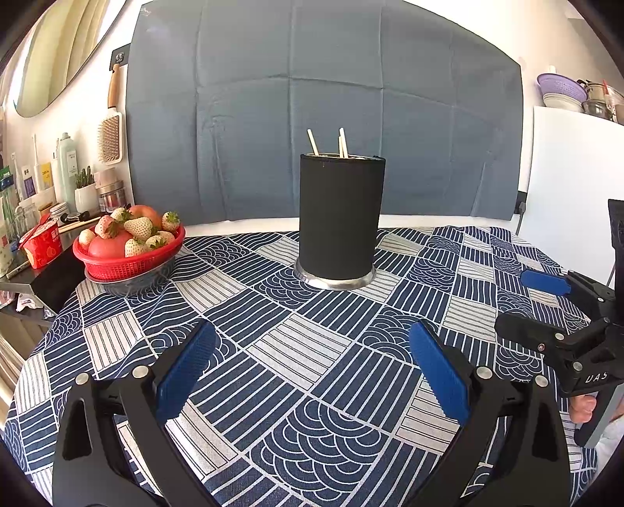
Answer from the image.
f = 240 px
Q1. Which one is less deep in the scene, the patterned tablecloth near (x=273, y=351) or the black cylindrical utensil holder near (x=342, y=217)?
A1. patterned tablecloth

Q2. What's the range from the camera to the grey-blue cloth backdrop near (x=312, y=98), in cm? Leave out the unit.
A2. 41.4

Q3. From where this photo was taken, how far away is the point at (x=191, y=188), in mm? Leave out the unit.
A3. 458

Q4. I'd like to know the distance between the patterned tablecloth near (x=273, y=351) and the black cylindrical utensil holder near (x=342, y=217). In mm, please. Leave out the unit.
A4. 159

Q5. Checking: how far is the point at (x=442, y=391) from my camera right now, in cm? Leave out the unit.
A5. 6.9

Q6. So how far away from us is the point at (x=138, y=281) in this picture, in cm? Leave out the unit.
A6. 23.8

